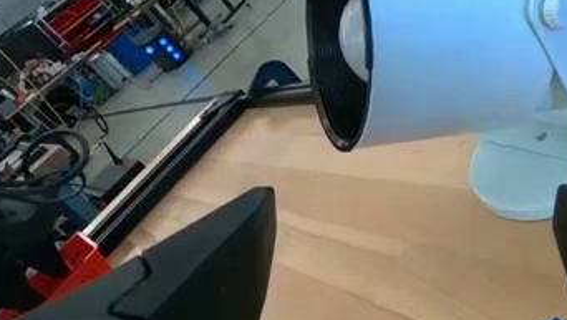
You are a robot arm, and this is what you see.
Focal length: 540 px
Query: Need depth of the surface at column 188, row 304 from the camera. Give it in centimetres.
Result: Roughly 7.2cm from the viewpoint.
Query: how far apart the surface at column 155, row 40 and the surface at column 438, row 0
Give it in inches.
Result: My estimate is 207.3in.
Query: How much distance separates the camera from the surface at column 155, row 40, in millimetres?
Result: Looks like 5220mm.
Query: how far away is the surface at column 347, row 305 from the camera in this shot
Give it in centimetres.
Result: It's roughly 35.1cm from the lens.
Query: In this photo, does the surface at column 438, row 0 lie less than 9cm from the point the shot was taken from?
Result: no
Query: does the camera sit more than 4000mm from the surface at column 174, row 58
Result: yes
